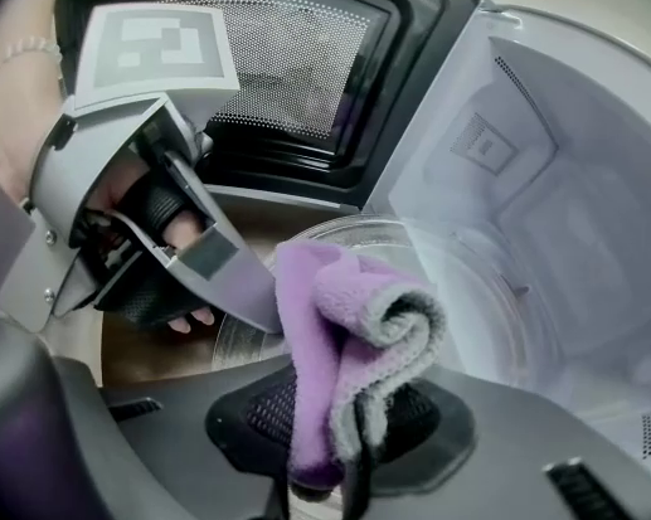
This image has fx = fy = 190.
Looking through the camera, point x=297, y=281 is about 4.0 inches away.
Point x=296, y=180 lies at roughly 7.5 inches from the camera.
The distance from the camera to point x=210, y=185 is 7.4 inches.
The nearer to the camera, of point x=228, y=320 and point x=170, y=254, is point x=170, y=254.
